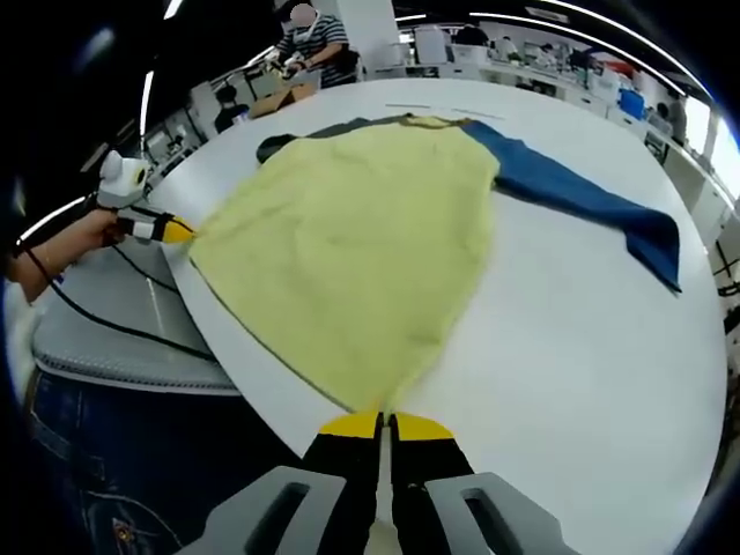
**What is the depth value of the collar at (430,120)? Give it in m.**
0.326 metres

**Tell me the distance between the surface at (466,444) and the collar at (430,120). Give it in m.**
0.435 metres

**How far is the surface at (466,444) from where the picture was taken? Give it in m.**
0.108 metres

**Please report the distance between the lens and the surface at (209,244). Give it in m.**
0.254 metres

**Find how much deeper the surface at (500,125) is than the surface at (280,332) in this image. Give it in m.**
0.145 metres

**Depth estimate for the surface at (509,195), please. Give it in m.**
0.203 metres

